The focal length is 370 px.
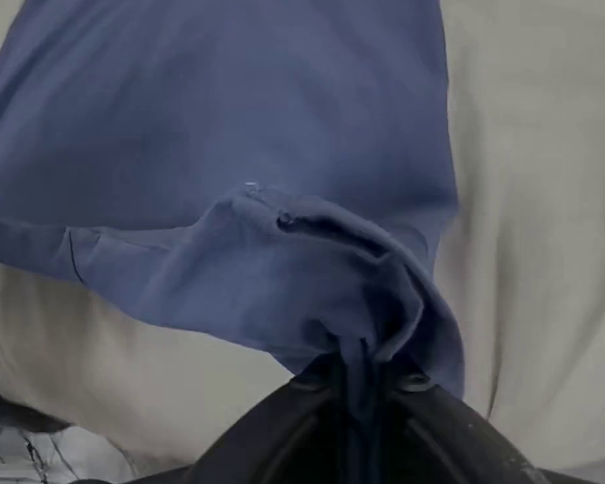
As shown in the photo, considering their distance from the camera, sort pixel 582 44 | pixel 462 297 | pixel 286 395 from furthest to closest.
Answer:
pixel 582 44 > pixel 462 297 > pixel 286 395

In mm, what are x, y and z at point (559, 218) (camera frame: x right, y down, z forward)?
(154, -11, 188)

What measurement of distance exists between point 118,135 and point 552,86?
346 millimetres

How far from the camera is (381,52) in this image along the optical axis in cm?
24.6

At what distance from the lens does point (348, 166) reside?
0.226m

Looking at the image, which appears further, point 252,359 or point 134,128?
point 134,128

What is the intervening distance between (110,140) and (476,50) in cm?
30.4

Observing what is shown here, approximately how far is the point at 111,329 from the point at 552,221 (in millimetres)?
306

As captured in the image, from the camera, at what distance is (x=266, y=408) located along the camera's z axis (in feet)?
0.277

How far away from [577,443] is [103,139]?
0.407 meters

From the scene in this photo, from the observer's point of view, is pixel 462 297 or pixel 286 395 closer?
pixel 286 395

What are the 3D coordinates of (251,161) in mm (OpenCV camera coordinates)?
(-35, -53, 244)

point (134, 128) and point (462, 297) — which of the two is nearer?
point (462, 297)

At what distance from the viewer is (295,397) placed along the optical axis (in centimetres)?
8.8

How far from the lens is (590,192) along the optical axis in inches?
7.35

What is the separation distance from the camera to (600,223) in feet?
0.590

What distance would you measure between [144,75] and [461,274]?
30.2 cm

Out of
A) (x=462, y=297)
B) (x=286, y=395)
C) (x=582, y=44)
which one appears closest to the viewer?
(x=286, y=395)

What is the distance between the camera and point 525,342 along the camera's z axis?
179 mm

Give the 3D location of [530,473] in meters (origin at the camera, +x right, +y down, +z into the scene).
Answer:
(0.039, 0.045, 0.052)

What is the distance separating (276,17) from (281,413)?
30.5 cm

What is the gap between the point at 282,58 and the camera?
26.6 cm

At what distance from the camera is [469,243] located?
0.199m
